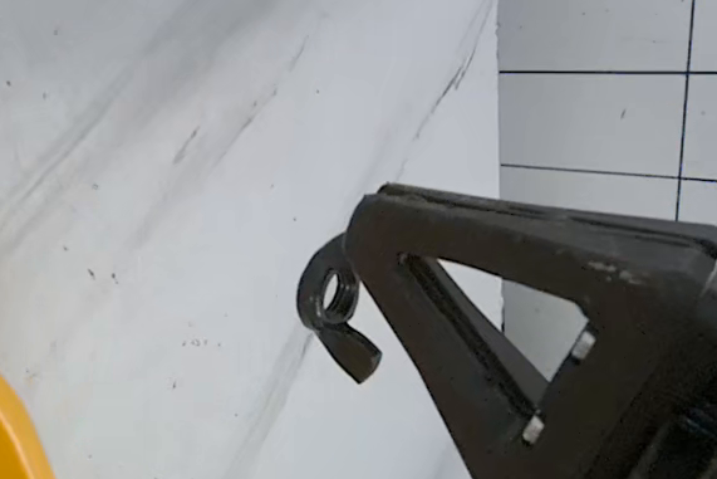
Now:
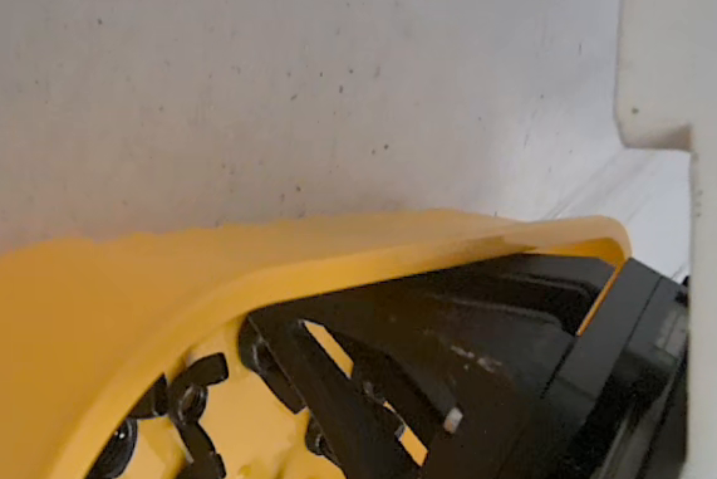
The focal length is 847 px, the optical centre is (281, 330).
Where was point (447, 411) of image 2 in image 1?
moved
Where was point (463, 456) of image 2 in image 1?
moved
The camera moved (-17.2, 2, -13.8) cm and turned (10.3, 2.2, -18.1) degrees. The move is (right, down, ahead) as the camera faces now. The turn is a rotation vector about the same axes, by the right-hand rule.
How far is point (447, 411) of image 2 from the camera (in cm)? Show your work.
Match in image 1: it moved, so can't triangulate
Estimated depth ≈ 19.1 cm
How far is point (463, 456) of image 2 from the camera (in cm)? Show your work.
Match in image 1: it moved, so can't triangulate
Estimated depth ≈ 18.4 cm
